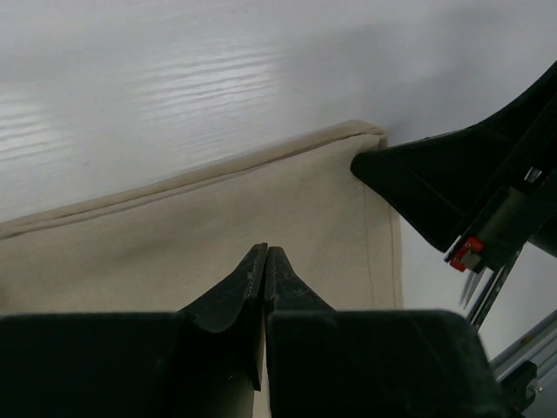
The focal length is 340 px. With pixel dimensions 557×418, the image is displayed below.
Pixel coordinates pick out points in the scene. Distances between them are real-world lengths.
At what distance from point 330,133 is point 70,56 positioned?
0.15 m

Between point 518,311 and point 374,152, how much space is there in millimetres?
340

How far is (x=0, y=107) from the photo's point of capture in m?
0.15

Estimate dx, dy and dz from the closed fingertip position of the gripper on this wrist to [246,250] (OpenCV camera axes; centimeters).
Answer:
(-1.6, 0.7, 7.0)

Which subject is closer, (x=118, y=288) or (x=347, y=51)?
(x=118, y=288)

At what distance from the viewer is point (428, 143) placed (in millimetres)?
188

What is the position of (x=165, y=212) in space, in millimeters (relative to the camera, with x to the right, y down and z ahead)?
(-64, -1, 190)

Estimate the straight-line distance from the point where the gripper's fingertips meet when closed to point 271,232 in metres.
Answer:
0.08

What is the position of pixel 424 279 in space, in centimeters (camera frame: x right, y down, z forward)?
(13.2, 6.0, 31.3)

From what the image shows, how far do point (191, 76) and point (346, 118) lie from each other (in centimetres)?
10.7

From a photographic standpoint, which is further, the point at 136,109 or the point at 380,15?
the point at 380,15

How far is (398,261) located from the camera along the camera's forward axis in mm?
290

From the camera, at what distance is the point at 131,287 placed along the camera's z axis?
191mm

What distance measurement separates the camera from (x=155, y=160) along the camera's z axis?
0.18 meters

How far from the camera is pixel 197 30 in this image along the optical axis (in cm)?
17.7

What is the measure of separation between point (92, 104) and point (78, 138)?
0.02 m

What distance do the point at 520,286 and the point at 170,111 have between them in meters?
0.43

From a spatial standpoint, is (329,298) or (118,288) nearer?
(118,288)

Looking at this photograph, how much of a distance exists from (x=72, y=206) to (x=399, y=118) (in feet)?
0.73

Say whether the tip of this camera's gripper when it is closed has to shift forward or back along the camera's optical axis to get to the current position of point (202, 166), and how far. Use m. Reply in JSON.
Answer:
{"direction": "forward", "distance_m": 0.045}

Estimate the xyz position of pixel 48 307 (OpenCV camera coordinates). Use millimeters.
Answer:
(-120, 48, 174)

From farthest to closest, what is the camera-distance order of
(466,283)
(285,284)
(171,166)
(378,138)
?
(466,283) → (378,138) → (171,166) → (285,284)

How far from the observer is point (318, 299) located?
8.3 cm

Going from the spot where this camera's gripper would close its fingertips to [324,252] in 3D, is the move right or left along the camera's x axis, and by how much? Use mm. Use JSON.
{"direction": "right", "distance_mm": 38}

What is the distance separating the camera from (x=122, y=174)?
0.578ft

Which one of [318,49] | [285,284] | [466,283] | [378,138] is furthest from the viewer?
[466,283]

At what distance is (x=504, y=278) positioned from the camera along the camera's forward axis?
36.3cm
